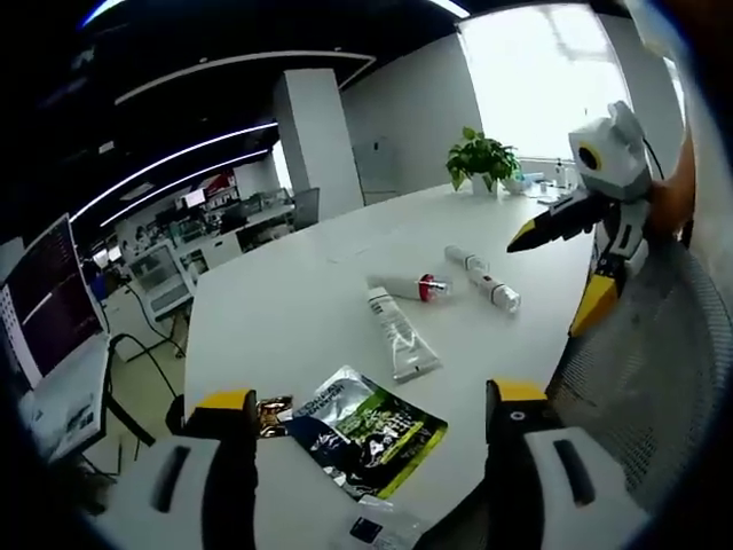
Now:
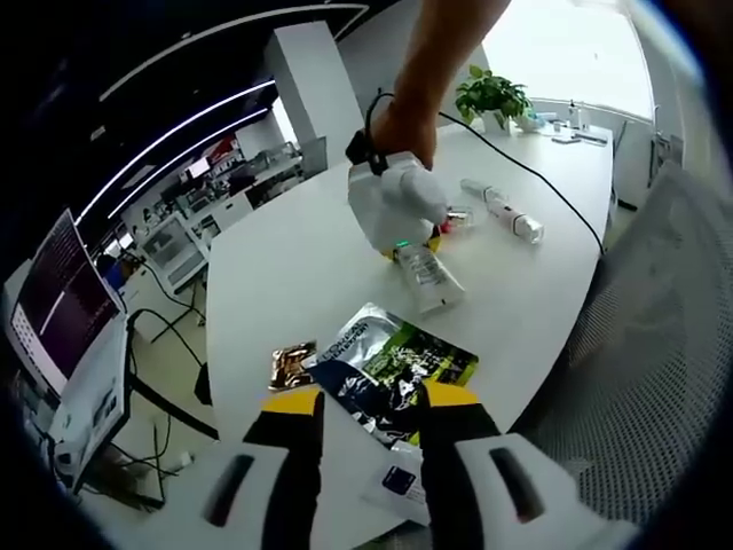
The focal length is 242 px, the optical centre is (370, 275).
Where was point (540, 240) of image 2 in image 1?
[516, 309]
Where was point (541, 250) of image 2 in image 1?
[517, 319]
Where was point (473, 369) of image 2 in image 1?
[442, 434]
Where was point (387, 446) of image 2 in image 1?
[356, 499]
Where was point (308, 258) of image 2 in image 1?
[291, 314]
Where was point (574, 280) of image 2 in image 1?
[548, 346]
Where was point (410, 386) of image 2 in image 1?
[380, 446]
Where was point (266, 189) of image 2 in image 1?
[256, 233]
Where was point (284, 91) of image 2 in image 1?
[285, 135]
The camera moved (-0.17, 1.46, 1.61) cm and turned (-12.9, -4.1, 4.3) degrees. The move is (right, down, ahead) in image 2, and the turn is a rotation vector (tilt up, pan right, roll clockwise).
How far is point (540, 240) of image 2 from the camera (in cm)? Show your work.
Match in image 1: (516, 309)
Lens distortion: too large to triangulate
Depth by eye ≈ 29.4 cm
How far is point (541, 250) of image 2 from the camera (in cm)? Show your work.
Match in image 1: (517, 319)
Lens distortion: too large to triangulate
Depth by eye ≈ 28.4 cm
